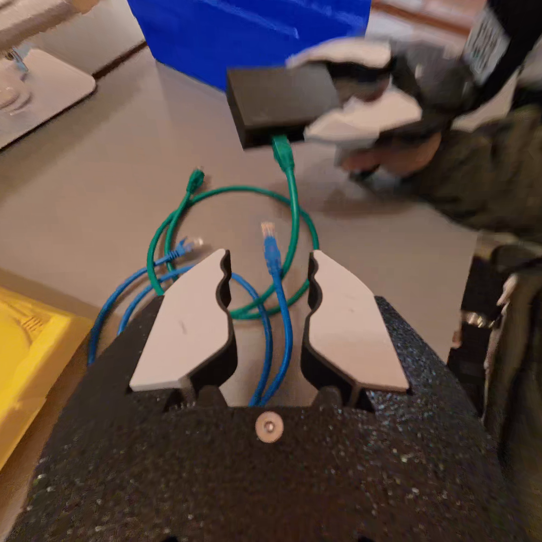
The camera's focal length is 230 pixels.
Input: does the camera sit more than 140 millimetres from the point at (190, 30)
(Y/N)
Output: Y
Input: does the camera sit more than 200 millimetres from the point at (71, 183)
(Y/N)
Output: Y
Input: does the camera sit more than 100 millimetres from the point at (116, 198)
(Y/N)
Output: Y
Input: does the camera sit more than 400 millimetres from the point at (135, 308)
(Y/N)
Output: N
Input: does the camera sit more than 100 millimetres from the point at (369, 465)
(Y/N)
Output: N
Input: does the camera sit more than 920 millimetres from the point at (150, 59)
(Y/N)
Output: N
